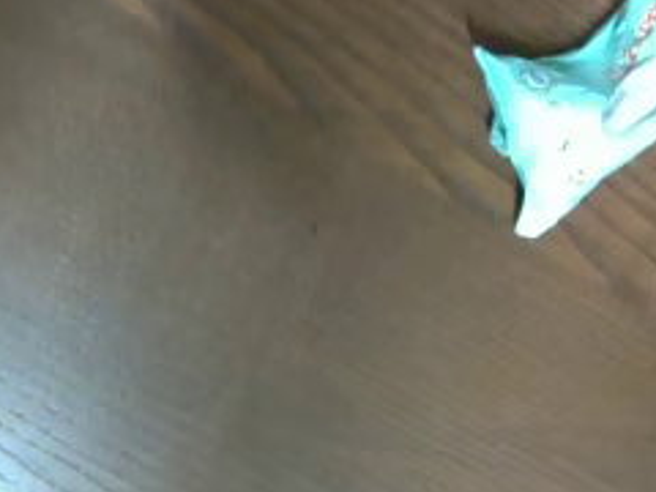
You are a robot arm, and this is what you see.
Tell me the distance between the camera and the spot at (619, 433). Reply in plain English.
I'd estimate 39.7 cm.

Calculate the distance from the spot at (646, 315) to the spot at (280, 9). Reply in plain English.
Estimated: 21.1 cm.

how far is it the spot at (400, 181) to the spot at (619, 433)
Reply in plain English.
Straight line: 15.1 cm.

